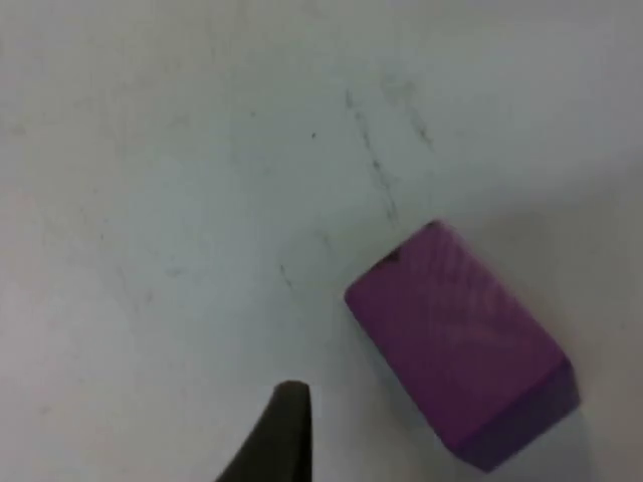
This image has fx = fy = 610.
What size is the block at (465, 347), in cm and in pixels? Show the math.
Real span ~ 5.5 cm
Endpoints: (393, 252), (534, 438)
Apparent span = sqrt((534 - 393)**2 + (438 - 252)**2) = 233 px
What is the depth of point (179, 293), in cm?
14.1
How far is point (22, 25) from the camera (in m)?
0.13
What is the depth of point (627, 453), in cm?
15.8
